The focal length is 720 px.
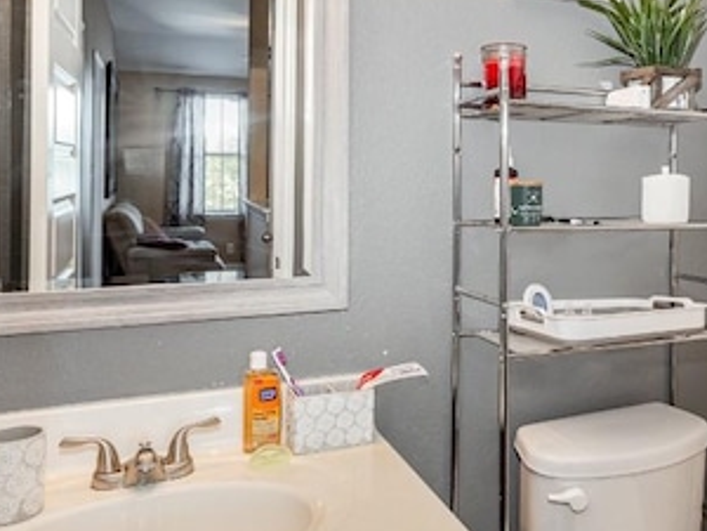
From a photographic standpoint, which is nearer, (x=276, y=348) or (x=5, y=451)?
(x=5, y=451)

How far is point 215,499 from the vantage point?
3.96ft

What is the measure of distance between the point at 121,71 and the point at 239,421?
0.63 m

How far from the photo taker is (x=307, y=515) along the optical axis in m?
1.13

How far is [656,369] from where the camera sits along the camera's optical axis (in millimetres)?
1627

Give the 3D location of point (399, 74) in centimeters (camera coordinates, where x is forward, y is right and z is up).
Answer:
(139, 9, 37)

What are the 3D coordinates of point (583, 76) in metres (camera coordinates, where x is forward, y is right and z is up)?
(1.51, 0.51, 0.42)

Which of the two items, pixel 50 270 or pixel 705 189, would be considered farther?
pixel 705 189

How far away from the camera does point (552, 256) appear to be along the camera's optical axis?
5.03ft

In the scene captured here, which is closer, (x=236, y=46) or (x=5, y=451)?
(x=5, y=451)

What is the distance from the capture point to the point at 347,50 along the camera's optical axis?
134 centimetres

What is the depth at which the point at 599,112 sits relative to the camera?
1.33m

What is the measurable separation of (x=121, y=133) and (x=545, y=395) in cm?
98

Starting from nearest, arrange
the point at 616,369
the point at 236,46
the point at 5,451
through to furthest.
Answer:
1. the point at 5,451
2. the point at 236,46
3. the point at 616,369

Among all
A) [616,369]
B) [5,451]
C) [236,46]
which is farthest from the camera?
[616,369]

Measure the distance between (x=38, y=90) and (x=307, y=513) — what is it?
0.79 meters

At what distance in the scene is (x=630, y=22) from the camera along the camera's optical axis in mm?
1370

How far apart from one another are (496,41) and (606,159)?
1.21ft

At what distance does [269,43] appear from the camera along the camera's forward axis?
1327 mm

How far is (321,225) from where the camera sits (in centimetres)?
137

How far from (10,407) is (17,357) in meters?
0.08

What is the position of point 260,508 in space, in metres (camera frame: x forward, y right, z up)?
(1.20, -0.13, -0.37)

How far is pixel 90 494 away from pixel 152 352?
232 millimetres
